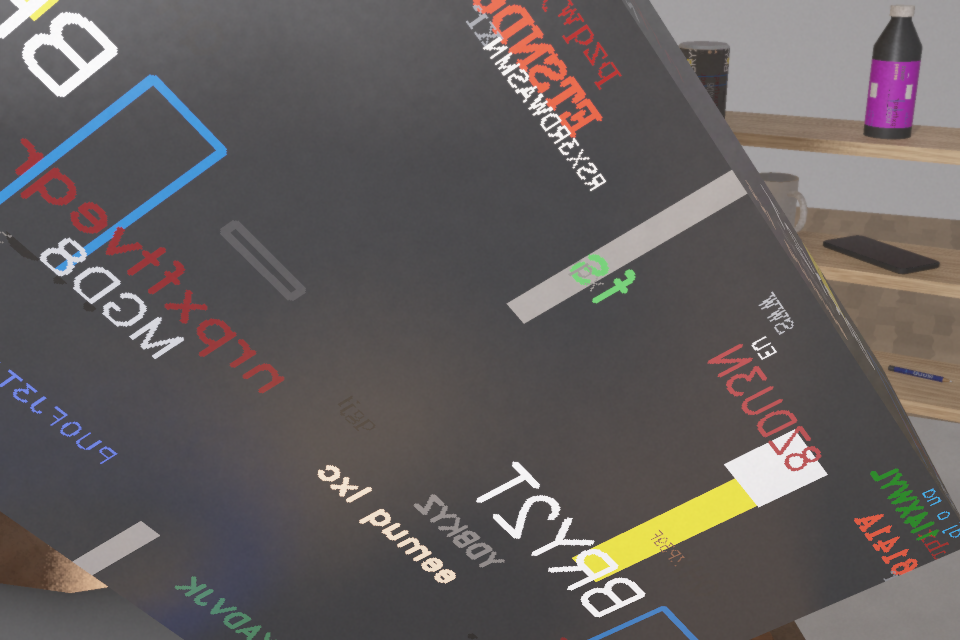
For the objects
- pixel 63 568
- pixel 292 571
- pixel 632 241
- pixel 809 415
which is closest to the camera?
pixel 632 241

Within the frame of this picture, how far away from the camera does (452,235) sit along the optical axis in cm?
17.1

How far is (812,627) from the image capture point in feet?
1.478

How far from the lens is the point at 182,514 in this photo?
207 millimetres

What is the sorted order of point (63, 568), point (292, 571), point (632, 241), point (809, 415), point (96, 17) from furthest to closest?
point (63, 568), point (292, 571), point (809, 415), point (632, 241), point (96, 17)

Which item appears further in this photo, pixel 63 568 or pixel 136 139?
pixel 63 568

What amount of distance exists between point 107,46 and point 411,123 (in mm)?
45

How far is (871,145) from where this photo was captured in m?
1.393

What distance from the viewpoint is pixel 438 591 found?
0.222 metres

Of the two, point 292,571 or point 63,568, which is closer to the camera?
point 292,571

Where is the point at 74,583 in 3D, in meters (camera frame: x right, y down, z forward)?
(-0.156, 0.101, 0.410)

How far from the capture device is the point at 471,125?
0.525 feet

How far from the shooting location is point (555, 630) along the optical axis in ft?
0.758

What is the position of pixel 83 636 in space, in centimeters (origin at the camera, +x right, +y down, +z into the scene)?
(-10.5, 8.4, 28.3)

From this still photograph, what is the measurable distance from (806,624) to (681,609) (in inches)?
9.98

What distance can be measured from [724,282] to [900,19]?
1.360 metres

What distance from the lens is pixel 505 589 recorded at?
0.223 m

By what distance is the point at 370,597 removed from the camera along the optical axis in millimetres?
223

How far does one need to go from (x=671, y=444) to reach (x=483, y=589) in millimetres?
53

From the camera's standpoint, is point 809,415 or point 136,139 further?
point 809,415

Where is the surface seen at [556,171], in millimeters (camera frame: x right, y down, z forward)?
(12, -23, 165)

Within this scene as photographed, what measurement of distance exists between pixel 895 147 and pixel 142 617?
129.7 centimetres

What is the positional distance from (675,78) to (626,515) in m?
0.090
